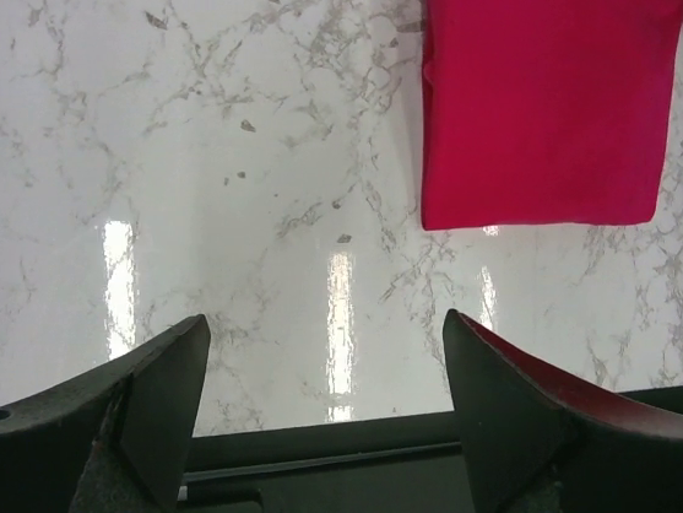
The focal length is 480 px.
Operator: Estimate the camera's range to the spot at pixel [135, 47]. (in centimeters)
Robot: 30.9 centimeters
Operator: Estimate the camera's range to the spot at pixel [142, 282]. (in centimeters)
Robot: 31.6 centimeters
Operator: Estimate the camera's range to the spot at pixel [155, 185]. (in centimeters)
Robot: 31.6 centimeters
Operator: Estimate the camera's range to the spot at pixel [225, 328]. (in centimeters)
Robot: 33.3 centimeters
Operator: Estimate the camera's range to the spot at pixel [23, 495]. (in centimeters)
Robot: 5.9 centimeters
